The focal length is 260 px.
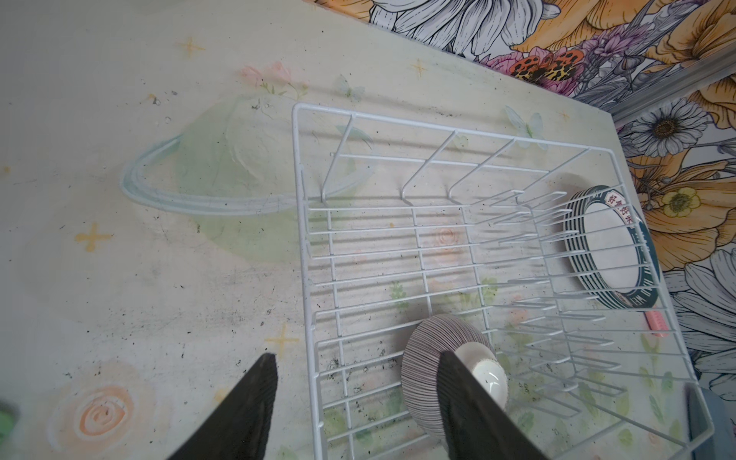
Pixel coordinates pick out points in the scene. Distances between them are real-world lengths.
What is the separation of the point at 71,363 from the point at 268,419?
0.739 ft

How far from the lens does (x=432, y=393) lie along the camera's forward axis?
0.237 meters

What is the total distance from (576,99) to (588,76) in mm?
78

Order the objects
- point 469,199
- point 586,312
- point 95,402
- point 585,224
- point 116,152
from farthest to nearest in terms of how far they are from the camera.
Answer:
point 585,224
point 586,312
point 469,199
point 116,152
point 95,402

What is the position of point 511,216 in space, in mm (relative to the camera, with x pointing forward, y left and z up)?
(420, -249, 7)

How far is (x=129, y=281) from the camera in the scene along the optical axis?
0.225 meters

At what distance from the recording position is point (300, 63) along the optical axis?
347mm

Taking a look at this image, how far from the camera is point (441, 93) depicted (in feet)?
1.423

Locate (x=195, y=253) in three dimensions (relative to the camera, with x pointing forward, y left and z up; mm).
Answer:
(248, 156, -29)

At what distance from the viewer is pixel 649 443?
410mm

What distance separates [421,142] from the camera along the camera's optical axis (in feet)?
1.283

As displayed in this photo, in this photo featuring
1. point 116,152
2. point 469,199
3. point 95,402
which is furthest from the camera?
point 469,199

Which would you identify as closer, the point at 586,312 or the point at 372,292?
the point at 372,292

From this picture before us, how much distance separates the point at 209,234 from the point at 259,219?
0.049m

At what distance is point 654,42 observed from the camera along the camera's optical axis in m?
0.501

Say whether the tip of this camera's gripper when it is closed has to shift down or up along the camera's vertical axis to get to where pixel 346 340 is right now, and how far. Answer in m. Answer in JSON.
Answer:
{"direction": "down", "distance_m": 0.069}

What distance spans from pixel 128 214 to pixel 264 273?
130 millimetres

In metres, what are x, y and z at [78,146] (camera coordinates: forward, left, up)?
(0.235, 0.256, 0.064)

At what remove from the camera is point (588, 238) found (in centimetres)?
46.6

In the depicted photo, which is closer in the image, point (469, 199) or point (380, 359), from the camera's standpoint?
point (380, 359)

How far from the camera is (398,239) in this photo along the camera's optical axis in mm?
334

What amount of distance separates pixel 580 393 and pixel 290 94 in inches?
22.50

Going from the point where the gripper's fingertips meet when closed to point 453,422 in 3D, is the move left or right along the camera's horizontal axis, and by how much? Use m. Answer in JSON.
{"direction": "right", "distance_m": 0.032}

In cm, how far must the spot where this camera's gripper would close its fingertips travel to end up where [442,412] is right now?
3.6

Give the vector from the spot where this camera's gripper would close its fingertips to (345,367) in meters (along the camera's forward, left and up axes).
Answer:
(0.174, 0.013, -0.091)

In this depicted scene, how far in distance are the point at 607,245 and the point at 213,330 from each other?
62.8cm
